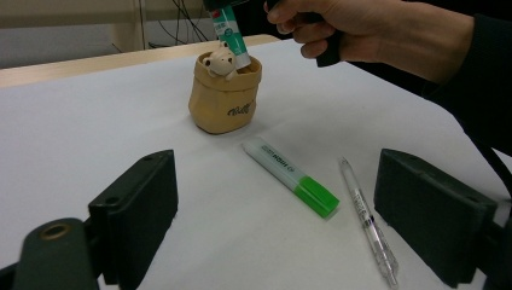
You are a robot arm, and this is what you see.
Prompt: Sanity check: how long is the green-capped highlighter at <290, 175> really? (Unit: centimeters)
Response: 12.1 centimeters

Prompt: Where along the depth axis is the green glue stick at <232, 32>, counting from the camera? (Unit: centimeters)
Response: 27.6 centimeters

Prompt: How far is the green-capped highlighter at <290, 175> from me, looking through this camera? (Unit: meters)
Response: 0.270 meters

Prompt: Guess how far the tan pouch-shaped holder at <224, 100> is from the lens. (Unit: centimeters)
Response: 29.1 centimeters

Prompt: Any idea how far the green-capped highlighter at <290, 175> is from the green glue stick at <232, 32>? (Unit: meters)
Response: 0.163 meters

